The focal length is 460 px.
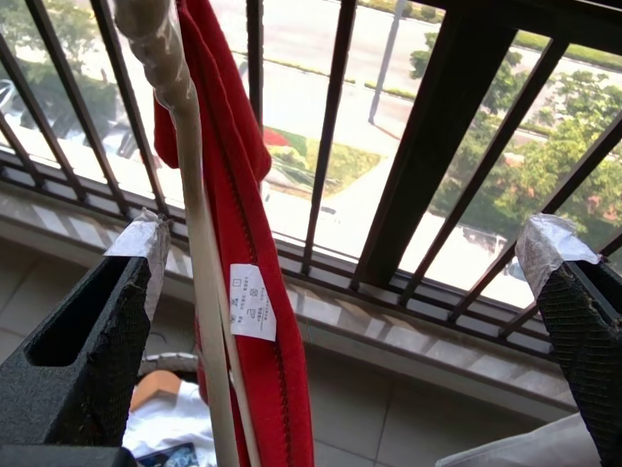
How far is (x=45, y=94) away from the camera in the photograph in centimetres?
106.0

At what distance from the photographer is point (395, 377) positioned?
4.509 ft

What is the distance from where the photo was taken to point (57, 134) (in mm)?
1174

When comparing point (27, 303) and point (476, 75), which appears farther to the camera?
point (27, 303)

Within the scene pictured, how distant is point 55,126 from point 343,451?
1143 millimetres

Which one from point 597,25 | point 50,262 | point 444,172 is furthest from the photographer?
point 50,262

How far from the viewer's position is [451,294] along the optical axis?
3.764ft

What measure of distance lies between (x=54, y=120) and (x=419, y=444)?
4.220 feet

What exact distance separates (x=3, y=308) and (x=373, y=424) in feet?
4.13

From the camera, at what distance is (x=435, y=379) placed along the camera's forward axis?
127.8 cm

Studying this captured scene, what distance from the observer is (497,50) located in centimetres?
62.3

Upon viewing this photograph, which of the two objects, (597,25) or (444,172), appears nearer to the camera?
(597,25)

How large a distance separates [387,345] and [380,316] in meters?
0.08

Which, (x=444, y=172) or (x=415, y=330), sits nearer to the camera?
(x=444, y=172)

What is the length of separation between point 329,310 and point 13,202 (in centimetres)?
102.1

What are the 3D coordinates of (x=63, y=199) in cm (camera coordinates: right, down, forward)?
(-72.9, -10.0, 134.4)

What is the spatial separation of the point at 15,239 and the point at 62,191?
0.37 metres

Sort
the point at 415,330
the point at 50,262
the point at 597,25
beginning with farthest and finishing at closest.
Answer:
the point at 50,262
the point at 415,330
the point at 597,25

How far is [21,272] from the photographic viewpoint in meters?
1.58

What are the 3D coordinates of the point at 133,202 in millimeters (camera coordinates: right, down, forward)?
(-505, -88, 1300)

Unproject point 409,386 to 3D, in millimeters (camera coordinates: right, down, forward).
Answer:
(292, 456, 1361)

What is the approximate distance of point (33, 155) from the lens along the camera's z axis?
131.8 cm

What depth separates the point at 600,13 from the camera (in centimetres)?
52.7
